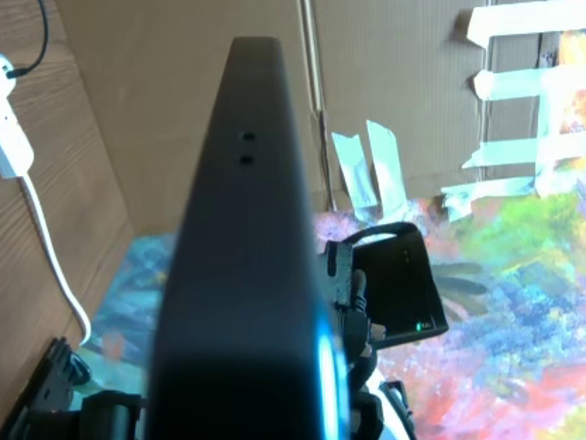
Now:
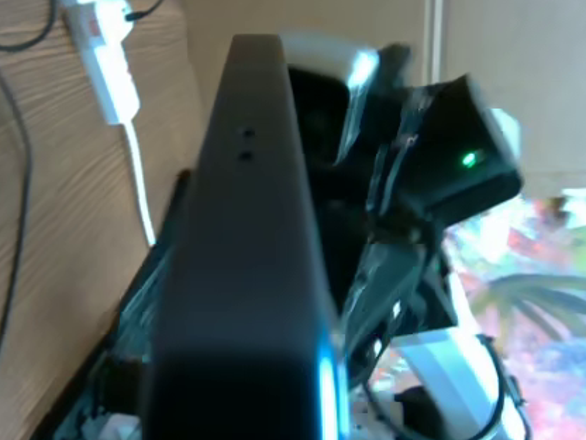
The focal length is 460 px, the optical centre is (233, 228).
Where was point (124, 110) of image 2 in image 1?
[18, 163]
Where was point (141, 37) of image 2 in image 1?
[29, 87]
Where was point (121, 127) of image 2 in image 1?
[19, 179]
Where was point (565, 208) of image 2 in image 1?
[445, 204]
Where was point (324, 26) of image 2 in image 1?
[212, 60]
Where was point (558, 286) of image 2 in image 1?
[451, 273]
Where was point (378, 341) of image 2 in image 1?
moved
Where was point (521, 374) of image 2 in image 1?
[434, 357]
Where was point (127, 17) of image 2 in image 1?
[9, 75]
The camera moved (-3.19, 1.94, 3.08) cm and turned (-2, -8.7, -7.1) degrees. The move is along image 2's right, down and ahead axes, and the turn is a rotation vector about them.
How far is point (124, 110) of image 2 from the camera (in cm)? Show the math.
In image 1: (18, 163)
Lens distortion: small
Without the rotation = (18, 163) rotated by (2, 8.7, 7.1) degrees = (107, 130)
Parallax in y = 130 - 110 = 20 px
Pixels from centre = 130 - 228 = -98 px
Depth = (focal length * move down - pixels from centre * move ahead) / parallax = (460 * 1.94 - (-98) * 3.08) / 20 = (892.4 - (-301.84)) / 20 = 1194.24 / 20 = 59.7 cm
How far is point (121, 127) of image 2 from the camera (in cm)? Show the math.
In image 1: (19, 179)
Lens distortion: small
Without the rotation = (19, 179) rotated by (2, 8.7, 7.1) degrees = (106, 145)
Parallax in y = 145 - 127 = 18 px
Pixels from centre = 145 - 228 = -83 px
Depth = (focal length * move down - pixels from centre * move ahead) / parallax = (460 * 1.94 - (-83) * 3.08) / 18 = (892.4 - (-255.64)) / 18 = 1148.04 / 18 = 63.8 cm
